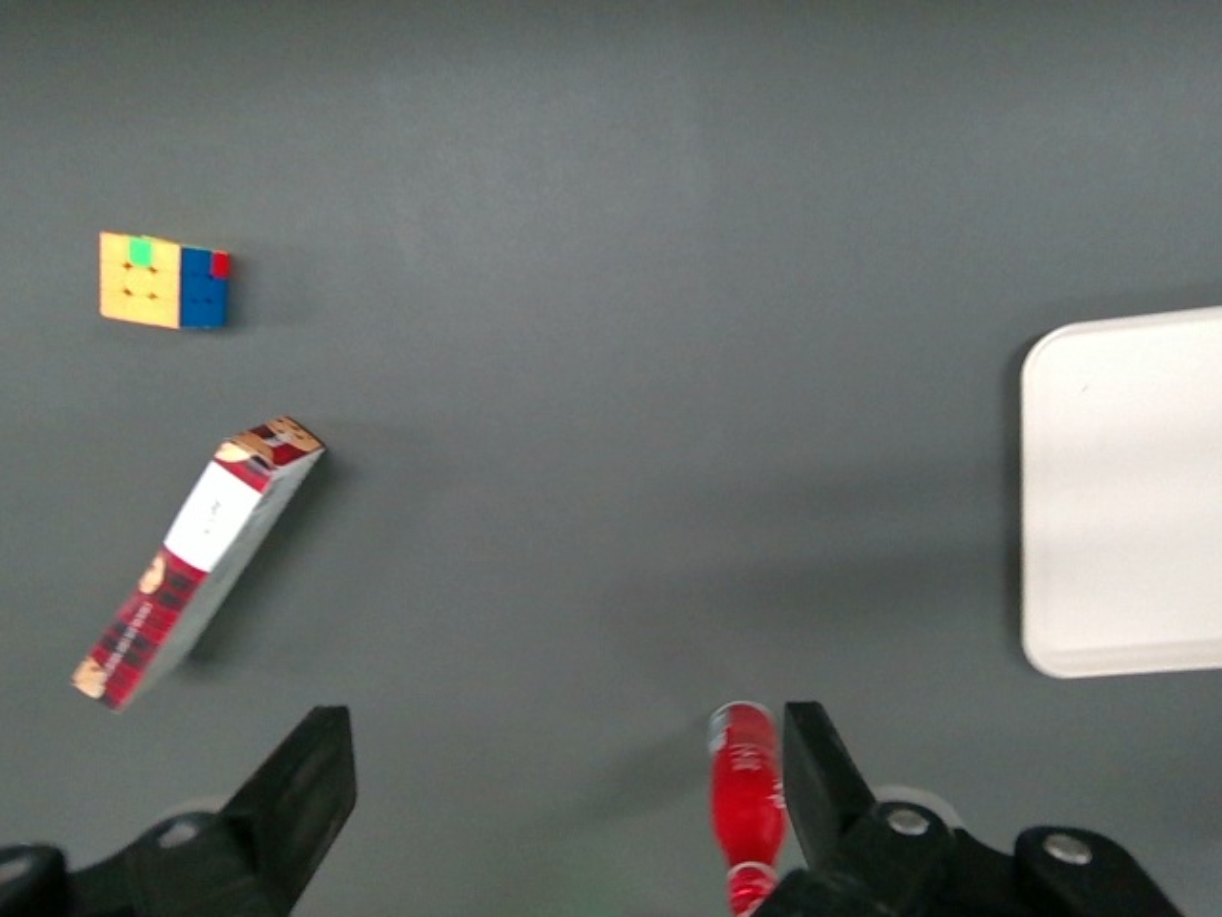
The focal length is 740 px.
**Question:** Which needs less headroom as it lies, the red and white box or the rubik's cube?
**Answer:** The rubik's cube.

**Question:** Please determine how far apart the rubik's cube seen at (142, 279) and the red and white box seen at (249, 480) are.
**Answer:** 15.6 cm.

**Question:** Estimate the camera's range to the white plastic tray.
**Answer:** 53.1 cm.

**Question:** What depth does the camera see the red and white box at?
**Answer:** 49.8 cm.

